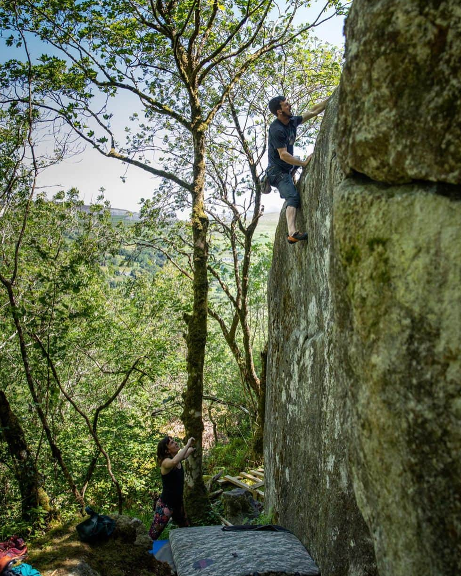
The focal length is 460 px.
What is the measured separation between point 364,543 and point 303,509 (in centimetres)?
177

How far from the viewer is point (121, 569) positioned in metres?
5.06

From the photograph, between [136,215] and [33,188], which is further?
[136,215]

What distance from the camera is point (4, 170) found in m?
10.8

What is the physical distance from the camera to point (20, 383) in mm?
14682

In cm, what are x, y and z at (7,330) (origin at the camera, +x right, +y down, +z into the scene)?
(-662, 127, 1370)

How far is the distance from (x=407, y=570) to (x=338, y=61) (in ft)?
54.1

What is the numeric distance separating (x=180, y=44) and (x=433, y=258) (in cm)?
1111

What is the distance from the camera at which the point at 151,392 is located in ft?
69.9

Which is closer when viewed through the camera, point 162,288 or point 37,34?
point 37,34

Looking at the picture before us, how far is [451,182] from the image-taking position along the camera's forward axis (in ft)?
6.94

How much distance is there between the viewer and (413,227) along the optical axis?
217cm

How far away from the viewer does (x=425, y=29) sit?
2.14 meters

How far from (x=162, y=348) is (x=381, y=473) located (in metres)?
11.1

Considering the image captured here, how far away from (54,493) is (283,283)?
28.0ft

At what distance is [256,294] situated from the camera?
79.4 ft

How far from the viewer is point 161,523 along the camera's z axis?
7514 millimetres

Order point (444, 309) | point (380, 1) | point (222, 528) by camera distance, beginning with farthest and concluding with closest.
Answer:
point (222, 528)
point (380, 1)
point (444, 309)

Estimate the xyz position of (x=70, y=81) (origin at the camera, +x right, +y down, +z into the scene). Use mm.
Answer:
(-3947, -5082, 11392)

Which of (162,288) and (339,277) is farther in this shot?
(162,288)

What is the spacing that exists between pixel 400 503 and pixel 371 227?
1379 mm

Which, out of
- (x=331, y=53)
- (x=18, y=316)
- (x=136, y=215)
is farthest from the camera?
(x=136, y=215)

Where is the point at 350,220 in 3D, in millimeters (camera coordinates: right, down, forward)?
(678, -381, 2567)
